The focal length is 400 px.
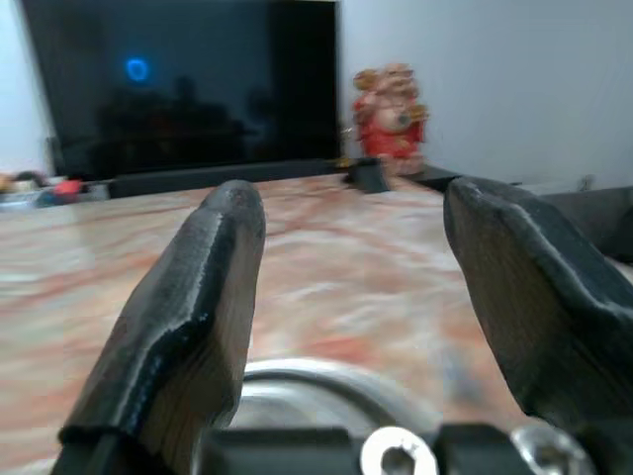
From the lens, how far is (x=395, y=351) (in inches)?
11.42

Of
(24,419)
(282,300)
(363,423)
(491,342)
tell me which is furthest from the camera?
(282,300)

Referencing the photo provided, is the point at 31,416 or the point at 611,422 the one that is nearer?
the point at 611,422

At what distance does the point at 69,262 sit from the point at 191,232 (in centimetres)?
49.3

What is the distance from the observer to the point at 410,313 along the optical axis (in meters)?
0.339

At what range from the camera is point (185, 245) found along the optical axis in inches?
2.54

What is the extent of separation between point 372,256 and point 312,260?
70 millimetres

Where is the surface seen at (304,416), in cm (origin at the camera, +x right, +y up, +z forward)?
(-0.5, -9.1, 19.6)

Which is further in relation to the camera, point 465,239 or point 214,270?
point 465,239

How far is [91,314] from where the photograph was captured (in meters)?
0.361

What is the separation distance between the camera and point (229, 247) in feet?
0.214

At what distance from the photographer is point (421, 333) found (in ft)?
1.016

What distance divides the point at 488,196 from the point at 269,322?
279mm

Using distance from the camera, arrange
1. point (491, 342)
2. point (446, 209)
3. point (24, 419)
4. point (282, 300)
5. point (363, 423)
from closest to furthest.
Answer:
point (491, 342), point (446, 209), point (363, 423), point (24, 419), point (282, 300)

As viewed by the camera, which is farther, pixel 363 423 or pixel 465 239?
pixel 363 423

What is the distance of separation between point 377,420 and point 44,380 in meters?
0.239

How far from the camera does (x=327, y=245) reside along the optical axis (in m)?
0.491

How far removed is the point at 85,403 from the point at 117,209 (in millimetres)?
848

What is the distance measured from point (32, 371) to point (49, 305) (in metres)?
0.110

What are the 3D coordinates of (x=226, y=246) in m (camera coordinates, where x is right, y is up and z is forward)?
(-0.014, -0.002, 0.065)

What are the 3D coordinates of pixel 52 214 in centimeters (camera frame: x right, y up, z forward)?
(-54.3, 4.0, 81.9)

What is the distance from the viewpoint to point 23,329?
0.343 m

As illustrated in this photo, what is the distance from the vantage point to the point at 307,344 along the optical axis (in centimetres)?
30.3
